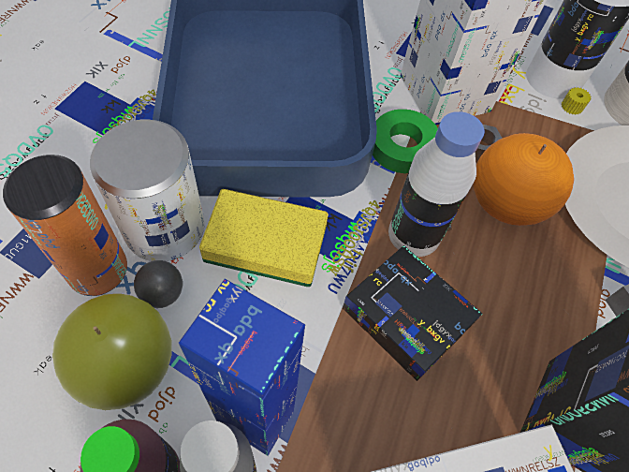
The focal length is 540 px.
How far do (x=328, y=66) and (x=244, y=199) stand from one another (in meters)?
0.212

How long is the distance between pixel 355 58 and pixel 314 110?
3.35 inches

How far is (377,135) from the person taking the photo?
53.5cm

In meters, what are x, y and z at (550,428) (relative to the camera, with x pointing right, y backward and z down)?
(0.148, -0.351, 0.121)

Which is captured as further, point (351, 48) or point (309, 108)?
point (351, 48)

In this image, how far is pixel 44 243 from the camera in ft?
1.210

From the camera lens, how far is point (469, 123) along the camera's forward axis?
38.1cm

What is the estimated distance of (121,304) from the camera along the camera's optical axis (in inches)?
14.87

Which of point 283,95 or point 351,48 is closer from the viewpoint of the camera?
point 283,95

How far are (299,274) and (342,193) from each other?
0.345 feet

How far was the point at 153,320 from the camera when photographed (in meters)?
0.383

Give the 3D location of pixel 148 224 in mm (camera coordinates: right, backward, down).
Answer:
(-129, -414, -9)

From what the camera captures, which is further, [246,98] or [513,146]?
[246,98]

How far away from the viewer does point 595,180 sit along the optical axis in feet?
1.775

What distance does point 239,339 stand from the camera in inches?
9.62

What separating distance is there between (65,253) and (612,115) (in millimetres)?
551

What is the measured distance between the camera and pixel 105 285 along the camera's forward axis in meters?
0.442

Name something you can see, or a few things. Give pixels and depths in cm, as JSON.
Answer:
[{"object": "sponge", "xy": [264, 237], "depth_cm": 46.3}, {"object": "box", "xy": [410, 311], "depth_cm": 43.6}]
